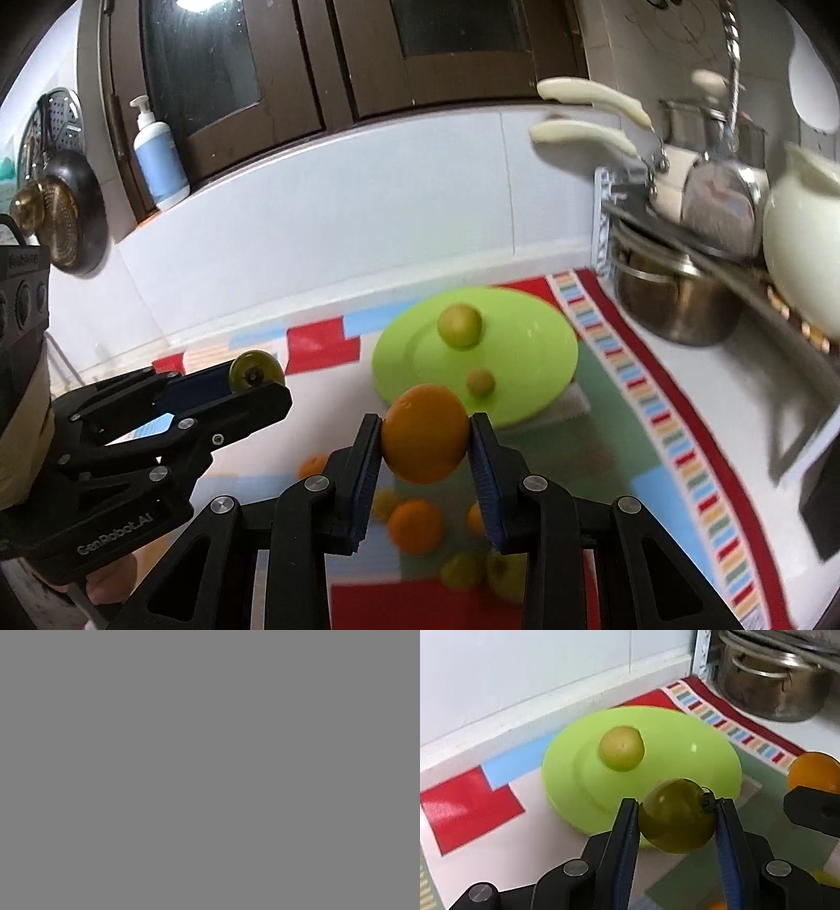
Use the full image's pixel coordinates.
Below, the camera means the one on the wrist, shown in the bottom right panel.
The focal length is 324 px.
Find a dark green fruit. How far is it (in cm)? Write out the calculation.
Pixel: (678, 816)
Edge pixels: (638, 816), (714, 816)
Size in the image = 714 − 638 = 76 px
Actual size ≈ 2.6 cm
Depth = focal length × actual size / size in the image = 324 × 2.6 / 76 = 11.1 cm
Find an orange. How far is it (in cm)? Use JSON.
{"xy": [820, 775], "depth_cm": 15.2}
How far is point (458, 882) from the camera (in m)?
0.21
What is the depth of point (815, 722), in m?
0.49
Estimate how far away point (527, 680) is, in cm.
34.6
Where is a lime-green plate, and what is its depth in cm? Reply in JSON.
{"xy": [712, 760], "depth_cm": 37.5}
